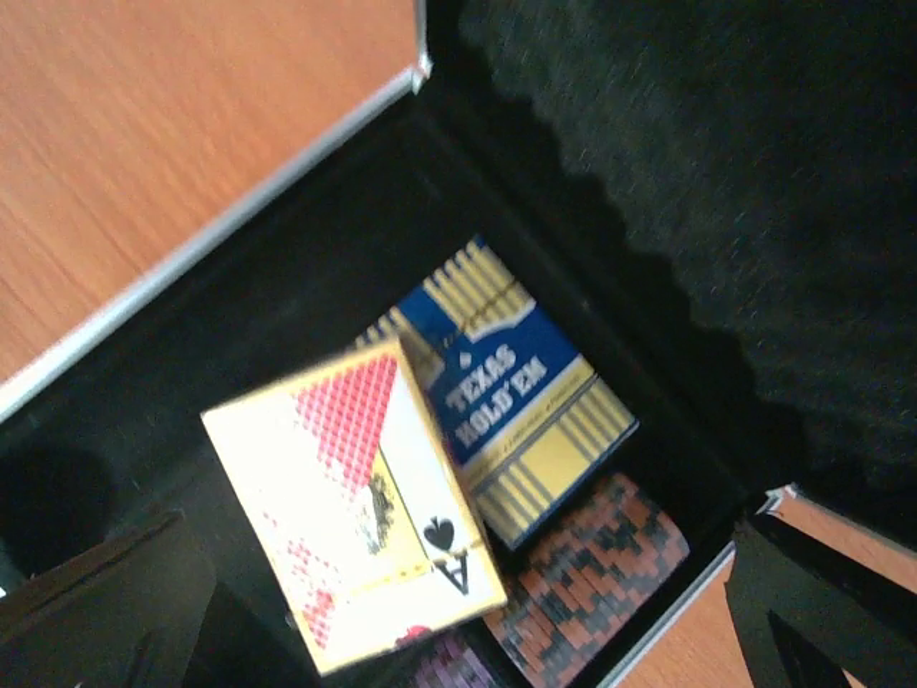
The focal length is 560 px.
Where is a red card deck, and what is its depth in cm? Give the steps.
Pixel: (350, 505)
Edges: (299, 372), (414, 638)
Size in pixels = √((414 - 299)² + (638 - 372)²) = 290 px
Physical size ≈ 8.9 cm
Depth = focal length · physical size / size in pixels = 560 · 8.9 / 290 = 17.2 cm
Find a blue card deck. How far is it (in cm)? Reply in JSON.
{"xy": [497, 390], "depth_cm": 19.8}
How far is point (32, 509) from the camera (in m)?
0.18
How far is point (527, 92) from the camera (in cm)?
16.6
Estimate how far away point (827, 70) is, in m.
0.09
